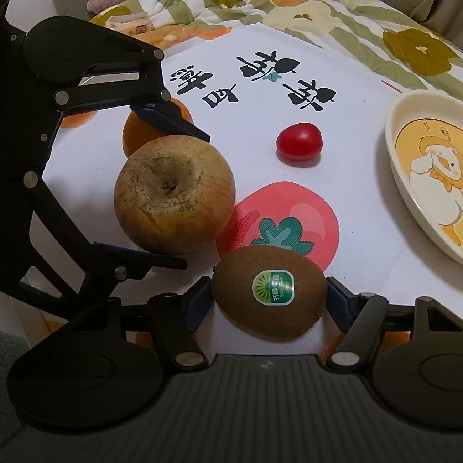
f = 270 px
Is the kiwi's width bigger than 8cm? (yes/no) no
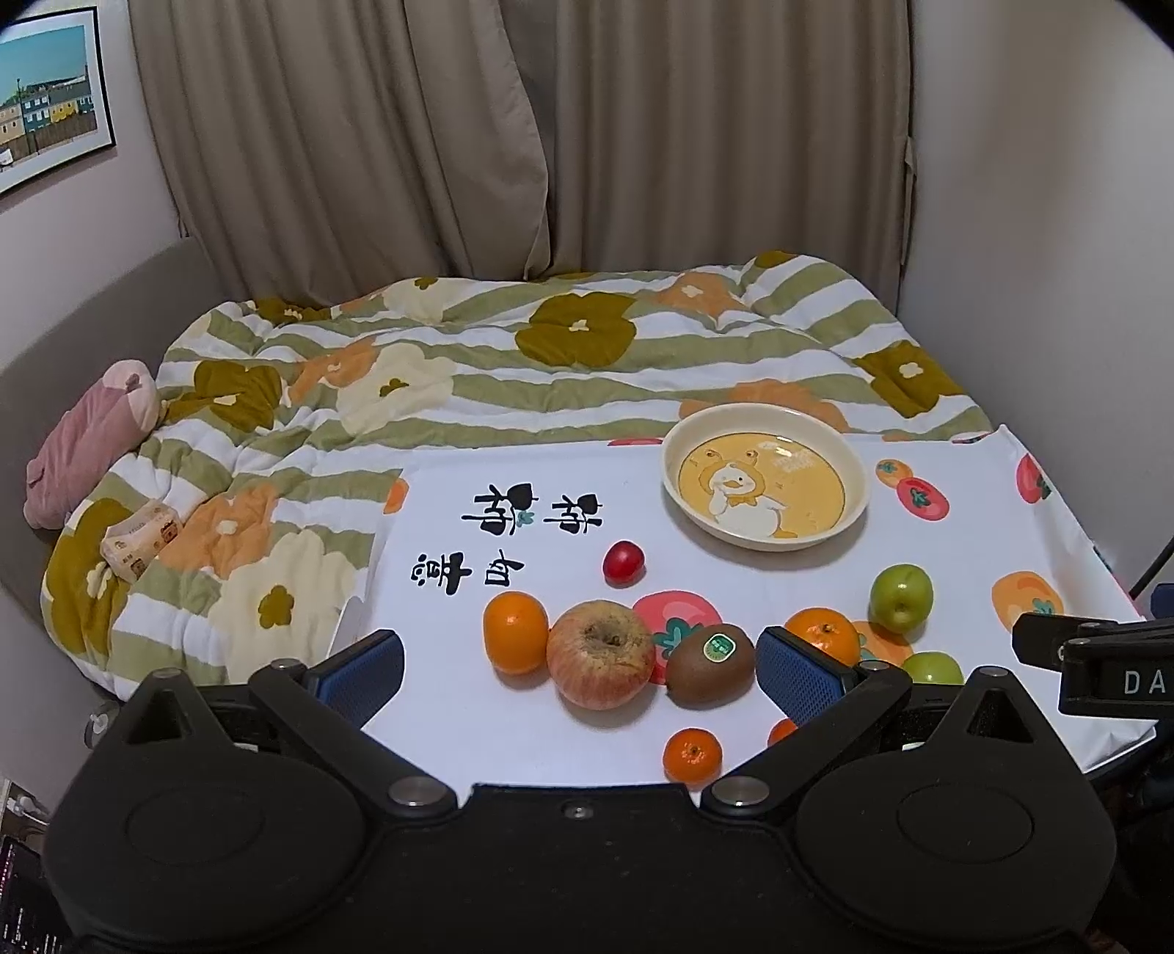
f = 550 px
Is the red apple's width bigger than 4cm? (yes/no) yes
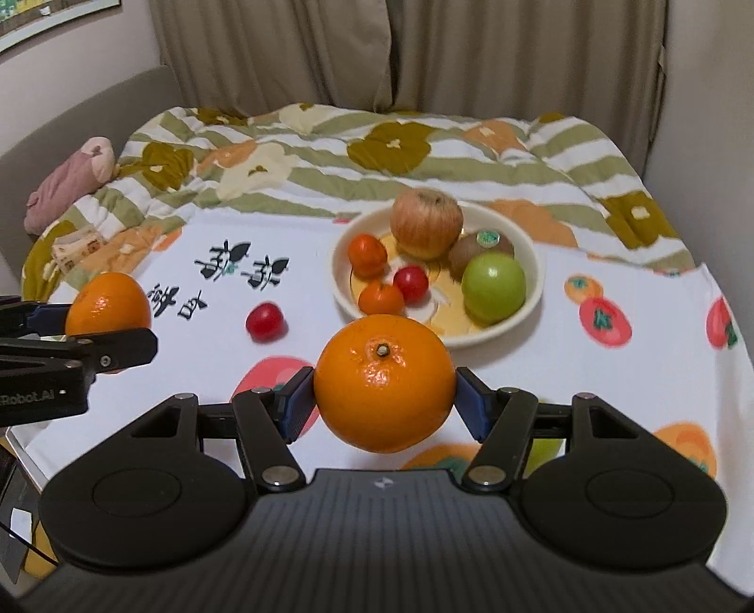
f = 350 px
Is the orange's width bigger than 10cm? (yes/no) no
